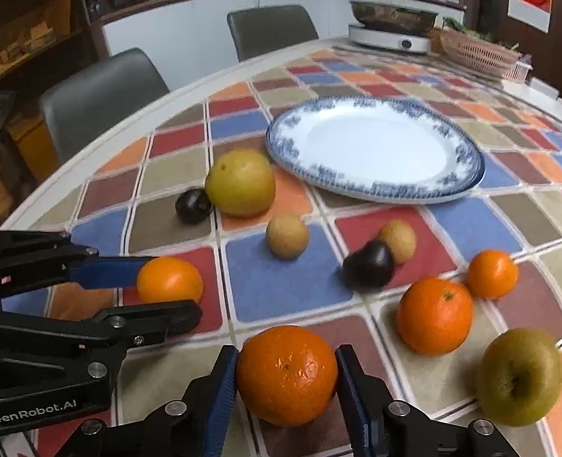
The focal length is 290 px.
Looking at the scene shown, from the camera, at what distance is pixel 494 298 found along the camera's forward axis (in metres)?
0.137

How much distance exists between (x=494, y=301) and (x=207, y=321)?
0.577 ft

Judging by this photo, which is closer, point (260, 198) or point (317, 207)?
point (260, 198)

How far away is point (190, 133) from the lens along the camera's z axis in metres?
0.332

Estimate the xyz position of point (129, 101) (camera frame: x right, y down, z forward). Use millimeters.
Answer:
(-432, -383, 716)

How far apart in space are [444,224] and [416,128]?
0.154 m

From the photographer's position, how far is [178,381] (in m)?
0.130

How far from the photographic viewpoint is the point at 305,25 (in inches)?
35.18

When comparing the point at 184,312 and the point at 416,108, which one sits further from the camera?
the point at 416,108

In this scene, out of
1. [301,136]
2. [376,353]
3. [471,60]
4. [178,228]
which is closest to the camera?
[376,353]

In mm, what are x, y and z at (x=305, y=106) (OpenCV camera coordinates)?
(27, -144, 325)

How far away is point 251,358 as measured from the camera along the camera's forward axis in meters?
0.096

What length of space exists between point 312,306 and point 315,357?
66 millimetres

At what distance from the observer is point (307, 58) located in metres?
0.578

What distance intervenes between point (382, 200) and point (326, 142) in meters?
0.105

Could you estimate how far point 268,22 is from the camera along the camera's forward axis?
810 mm

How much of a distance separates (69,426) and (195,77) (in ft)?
3.962

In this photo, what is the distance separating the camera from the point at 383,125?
300 millimetres

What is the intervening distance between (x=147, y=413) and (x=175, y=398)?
19 mm

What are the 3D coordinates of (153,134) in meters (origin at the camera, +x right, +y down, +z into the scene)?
(-0.166, -0.129, 0.351)

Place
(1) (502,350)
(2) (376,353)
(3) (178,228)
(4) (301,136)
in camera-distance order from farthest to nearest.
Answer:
(4) (301,136) > (3) (178,228) > (2) (376,353) > (1) (502,350)

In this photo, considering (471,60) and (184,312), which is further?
(471,60)

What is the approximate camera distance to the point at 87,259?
0.130 meters
